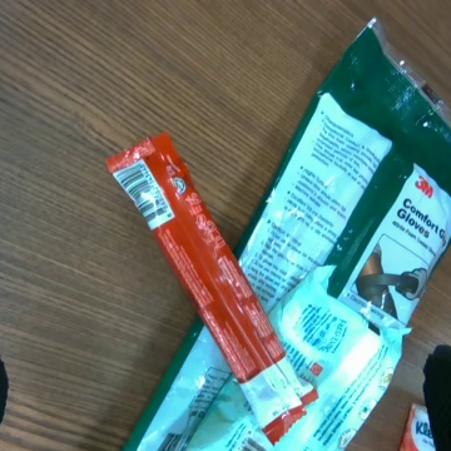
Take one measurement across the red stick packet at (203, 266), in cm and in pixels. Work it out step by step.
True size: about 15.1 cm
Opposite edges: (135, 146), (293, 422)
Size in pixels = sqrt((293 - 135)^2 + (422 - 146)^2) = 318 px
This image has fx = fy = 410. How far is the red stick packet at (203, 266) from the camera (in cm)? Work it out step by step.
Distance from the camera = focal length * true size / size in pixels = 410 * 15.1 / 318 = 19.5 cm
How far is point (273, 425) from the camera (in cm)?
19.2
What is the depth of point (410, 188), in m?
0.239
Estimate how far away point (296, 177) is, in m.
0.217
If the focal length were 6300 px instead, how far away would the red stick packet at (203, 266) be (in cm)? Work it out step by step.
Distance from the camera = focal length * true size / size in pixels = 6300 * 15.1 / 318 = 299.2 cm
